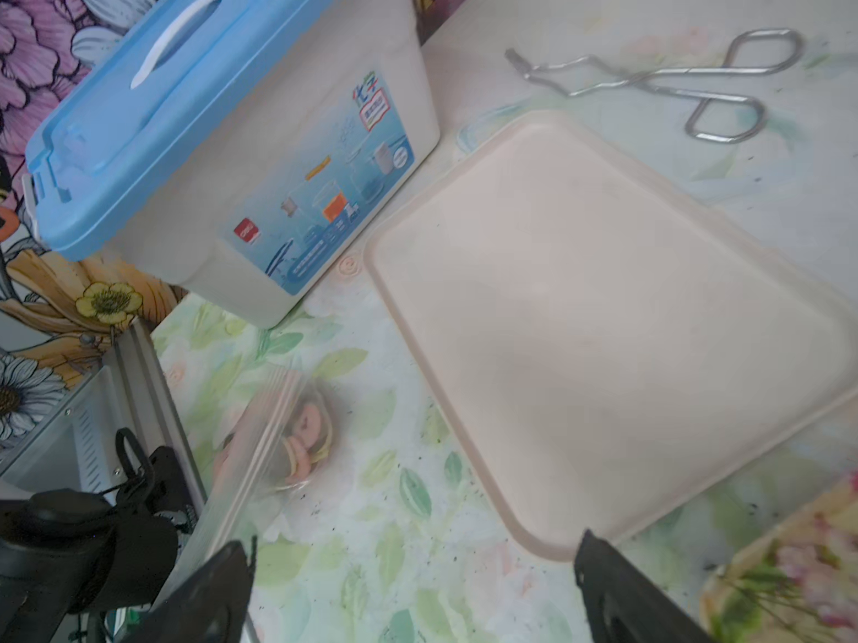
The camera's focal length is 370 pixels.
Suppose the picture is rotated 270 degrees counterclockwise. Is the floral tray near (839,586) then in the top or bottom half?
Bottom.
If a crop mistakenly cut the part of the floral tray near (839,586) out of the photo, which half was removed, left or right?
Right.
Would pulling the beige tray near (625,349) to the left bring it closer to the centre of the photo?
Yes.
